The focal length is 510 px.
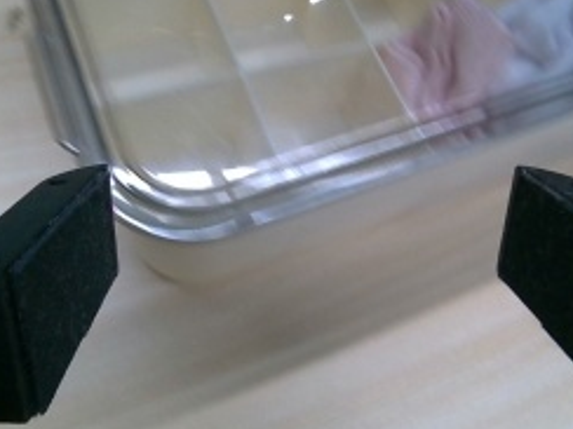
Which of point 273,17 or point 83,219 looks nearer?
point 83,219

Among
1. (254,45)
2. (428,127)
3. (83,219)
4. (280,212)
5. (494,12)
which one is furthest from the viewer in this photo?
(254,45)

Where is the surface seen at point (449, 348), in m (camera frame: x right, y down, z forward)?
(0.069, 0.056, 0.219)

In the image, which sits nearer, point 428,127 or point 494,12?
point 428,127

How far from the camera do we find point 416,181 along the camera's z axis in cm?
17.7

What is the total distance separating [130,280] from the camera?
208 mm

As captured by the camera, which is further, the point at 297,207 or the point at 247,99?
the point at 247,99

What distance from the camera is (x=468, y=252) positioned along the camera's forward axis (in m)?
0.24

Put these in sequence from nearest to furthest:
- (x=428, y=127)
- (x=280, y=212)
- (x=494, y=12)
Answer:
(x=280, y=212), (x=428, y=127), (x=494, y=12)

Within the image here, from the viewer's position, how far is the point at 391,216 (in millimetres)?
239

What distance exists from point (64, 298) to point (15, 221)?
0.01m

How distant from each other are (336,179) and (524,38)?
0.11 metres

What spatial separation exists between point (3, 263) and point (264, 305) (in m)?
0.15

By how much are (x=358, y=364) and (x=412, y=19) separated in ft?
0.60

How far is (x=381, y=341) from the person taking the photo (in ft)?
0.71

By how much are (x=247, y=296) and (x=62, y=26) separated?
0.402ft

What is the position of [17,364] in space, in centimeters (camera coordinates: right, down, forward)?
(-3.7, 2.1, 7.0)

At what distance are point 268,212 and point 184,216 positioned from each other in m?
0.02

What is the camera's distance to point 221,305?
0.691 ft

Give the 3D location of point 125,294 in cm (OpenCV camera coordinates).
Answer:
(-6.5, 3.2, 20.6)

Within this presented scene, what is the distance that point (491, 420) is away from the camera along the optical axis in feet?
0.69

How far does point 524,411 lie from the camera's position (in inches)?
8.42

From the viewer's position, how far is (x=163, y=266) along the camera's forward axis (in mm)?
202
